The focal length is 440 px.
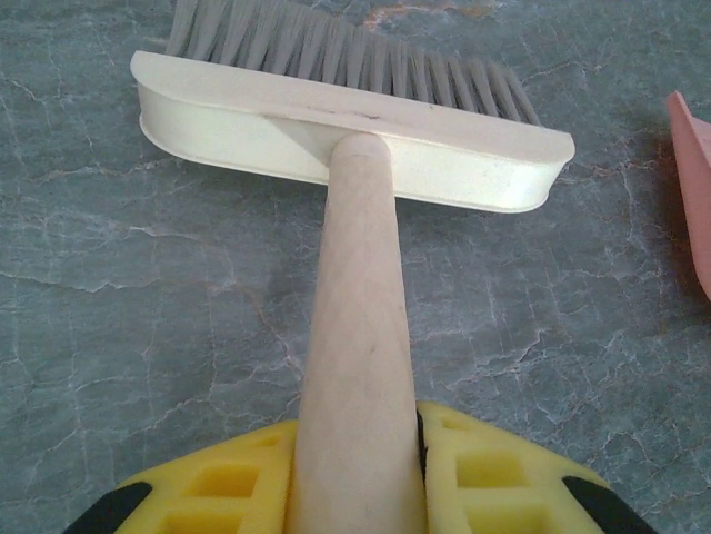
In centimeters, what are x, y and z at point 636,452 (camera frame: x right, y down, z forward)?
(13.6, 8.8, 20.6)

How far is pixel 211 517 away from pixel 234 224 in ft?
0.40

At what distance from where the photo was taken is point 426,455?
0.07 m

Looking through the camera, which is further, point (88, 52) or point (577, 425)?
point (577, 425)

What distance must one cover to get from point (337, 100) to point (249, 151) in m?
0.03

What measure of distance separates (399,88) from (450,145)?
47 mm

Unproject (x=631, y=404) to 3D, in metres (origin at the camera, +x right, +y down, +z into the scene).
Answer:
(0.137, 0.066, 0.211)

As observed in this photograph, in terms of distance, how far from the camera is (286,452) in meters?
0.08

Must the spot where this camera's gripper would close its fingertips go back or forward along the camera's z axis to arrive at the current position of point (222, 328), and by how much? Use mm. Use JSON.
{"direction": "forward", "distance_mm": 67}

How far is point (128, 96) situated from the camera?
6.56 inches

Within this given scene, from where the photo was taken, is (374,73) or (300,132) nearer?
(300,132)

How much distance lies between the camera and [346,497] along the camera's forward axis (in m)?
0.07

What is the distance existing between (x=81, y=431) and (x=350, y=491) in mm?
117

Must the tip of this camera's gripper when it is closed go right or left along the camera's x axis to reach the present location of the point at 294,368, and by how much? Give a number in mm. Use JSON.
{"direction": "left", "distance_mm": 22}

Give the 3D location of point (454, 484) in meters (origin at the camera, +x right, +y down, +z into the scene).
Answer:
(0.016, 0.032, 0.065)

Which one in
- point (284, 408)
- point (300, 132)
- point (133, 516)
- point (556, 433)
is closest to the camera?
point (133, 516)

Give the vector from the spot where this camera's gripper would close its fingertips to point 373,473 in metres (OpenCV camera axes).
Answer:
(0.003, -0.002, -0.024)

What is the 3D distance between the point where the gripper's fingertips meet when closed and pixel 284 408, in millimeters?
75

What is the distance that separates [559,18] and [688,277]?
16.2 cm

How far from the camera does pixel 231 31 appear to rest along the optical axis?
0.16 meters

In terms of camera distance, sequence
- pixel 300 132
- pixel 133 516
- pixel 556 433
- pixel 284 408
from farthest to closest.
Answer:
pixel 556 433 > pixel 284 408 > pixel 300 132 > pixel 133 516

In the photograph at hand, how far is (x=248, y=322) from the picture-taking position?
6.47 inches

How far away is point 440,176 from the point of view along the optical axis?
149 millimetres

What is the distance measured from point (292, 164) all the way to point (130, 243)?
67 millimetres

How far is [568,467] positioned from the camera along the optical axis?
67 mm

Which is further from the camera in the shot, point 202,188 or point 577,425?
point 577,425

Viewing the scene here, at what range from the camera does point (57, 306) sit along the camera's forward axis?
14.6 centimetres
